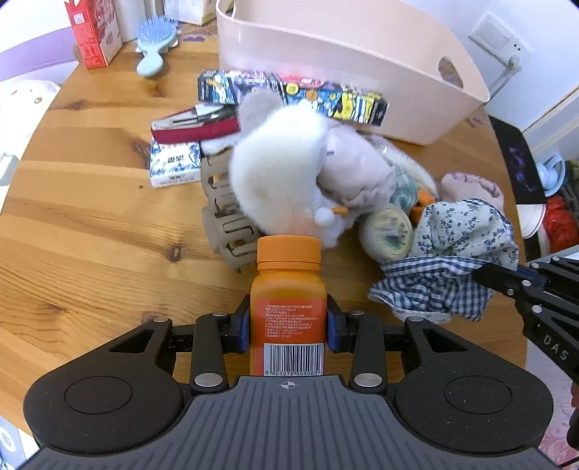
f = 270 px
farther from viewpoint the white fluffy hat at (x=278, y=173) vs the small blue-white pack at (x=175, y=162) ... The small blue-white pack.
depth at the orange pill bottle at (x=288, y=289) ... 11cm.
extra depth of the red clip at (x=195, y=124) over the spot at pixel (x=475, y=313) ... 4cm.
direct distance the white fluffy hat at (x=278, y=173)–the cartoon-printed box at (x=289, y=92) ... 10cm.
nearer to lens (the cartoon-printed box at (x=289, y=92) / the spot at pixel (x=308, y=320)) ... The spot at pixel (x=308, y=320).
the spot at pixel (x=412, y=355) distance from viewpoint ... 8cm.
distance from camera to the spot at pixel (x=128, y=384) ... 5cm.
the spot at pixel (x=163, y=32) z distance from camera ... 26cm.
